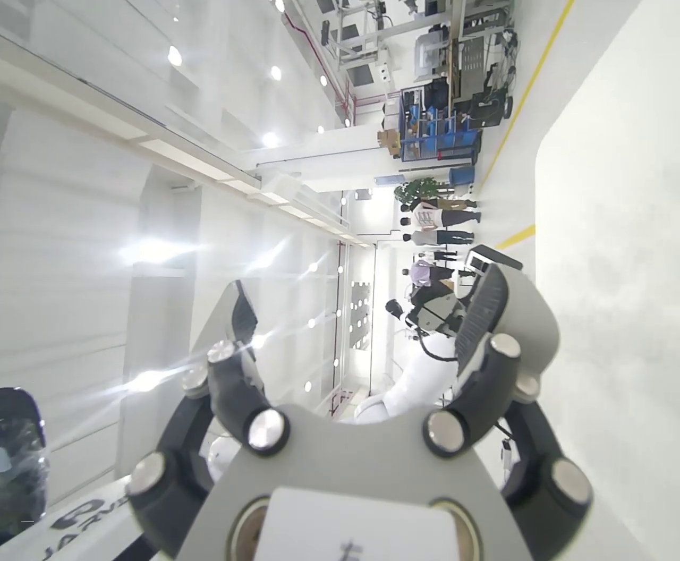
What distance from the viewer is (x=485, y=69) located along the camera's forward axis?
3.538 meters

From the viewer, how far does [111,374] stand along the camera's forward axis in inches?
135.25

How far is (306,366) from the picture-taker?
6.403 meters

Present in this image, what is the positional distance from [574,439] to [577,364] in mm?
113

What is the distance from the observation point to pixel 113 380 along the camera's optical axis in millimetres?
3464

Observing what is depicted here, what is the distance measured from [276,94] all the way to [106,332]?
538.7cm

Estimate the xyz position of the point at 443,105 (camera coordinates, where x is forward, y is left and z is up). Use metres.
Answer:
(4.211, -1.489, 2.800)

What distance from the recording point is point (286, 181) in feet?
17.875

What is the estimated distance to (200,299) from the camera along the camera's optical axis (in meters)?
4.290

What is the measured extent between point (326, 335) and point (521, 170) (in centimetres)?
627.7

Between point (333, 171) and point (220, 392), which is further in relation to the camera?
point (333, 171)

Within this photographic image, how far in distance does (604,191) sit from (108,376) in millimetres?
5317

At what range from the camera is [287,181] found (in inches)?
215.29

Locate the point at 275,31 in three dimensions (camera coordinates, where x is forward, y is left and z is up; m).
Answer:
(4.941, 1.774, 4.816)

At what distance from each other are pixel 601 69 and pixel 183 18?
229.07 inches

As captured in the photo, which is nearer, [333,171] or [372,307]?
[333,171]

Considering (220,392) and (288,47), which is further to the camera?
(288,47)

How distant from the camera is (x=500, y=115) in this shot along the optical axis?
3.214m

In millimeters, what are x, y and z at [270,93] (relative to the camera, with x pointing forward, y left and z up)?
(5007, 1915, 3585)

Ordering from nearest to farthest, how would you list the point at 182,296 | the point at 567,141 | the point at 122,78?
the point at 567,141, the point at 122,78, the point at 182,296

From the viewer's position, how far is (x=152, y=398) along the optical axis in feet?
12.619

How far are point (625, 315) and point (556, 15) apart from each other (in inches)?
115.45

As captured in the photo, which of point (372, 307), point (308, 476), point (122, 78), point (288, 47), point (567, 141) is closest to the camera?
point (308, 476)
